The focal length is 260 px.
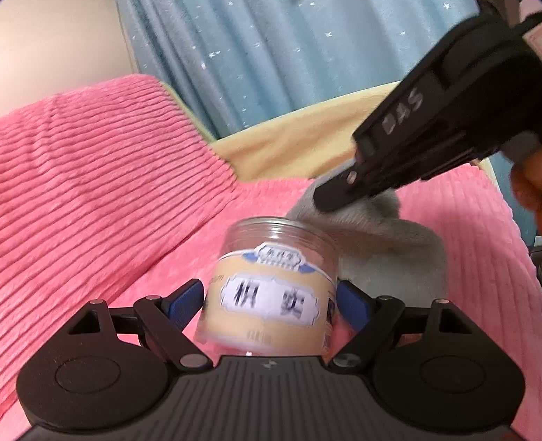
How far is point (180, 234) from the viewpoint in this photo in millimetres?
485

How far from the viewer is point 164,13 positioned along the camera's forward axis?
1.953ft

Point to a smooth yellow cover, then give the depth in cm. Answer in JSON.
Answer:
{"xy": [298, 135], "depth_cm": 51.9}

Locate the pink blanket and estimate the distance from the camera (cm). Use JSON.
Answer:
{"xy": [96, 190], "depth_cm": 38.0}

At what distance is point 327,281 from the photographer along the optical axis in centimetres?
12.4

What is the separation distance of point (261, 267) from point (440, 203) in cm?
28.5

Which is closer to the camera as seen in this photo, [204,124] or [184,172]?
[184,172]

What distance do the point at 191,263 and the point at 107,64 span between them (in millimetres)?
820

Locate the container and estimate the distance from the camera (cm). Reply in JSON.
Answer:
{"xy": [271, 292], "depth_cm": 11.1}

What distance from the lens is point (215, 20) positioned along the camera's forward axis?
2.012ft

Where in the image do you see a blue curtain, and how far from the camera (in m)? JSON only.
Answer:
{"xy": [271, 55], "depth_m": 0.632}

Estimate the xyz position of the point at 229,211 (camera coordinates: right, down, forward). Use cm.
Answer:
(-8.8, -2.0, 54.2)

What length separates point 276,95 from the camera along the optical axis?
2.226 ft

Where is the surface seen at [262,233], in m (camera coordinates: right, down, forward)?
(-0.004, 0.006, 0.126)

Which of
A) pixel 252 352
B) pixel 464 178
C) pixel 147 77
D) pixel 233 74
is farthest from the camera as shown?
pixel 233 74

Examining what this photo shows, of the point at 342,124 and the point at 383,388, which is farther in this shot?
the point at 342,124

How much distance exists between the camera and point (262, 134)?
1.832 ft

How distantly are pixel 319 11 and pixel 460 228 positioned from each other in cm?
61.9

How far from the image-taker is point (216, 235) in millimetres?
447

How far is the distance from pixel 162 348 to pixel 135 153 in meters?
0.505

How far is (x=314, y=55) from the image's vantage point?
0.575 meters
